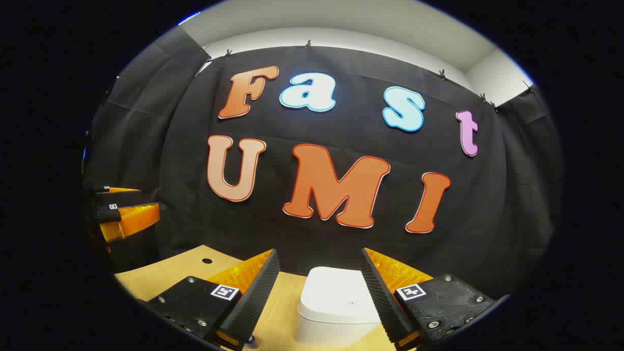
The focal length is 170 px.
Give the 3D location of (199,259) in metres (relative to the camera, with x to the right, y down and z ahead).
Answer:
(-0.535, 0.436, 0.528)

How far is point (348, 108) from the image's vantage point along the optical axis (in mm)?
596

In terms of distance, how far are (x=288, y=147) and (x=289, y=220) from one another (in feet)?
1.009

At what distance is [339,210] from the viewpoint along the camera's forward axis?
0.563 m

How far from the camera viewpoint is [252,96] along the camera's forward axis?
2.101ft

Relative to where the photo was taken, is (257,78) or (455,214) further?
(257,78)

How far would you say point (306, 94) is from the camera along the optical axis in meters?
0.625

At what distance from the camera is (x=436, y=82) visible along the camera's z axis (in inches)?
22.35

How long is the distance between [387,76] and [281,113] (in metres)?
0.550

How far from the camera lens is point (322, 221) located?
571 mm

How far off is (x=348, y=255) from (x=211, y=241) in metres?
0.637

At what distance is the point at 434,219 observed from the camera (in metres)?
0.525

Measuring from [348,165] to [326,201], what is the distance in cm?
16.4

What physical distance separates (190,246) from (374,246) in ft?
2.785

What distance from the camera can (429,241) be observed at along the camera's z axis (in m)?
0.522

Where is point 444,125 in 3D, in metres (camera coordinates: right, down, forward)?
(0.624, -0.281, 0.551)

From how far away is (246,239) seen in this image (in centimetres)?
60.8

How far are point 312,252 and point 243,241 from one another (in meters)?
0.303

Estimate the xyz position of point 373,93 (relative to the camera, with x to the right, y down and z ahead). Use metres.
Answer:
(0.262, -0.407, 0.592)

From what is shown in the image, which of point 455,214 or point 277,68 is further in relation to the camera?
point 277,68
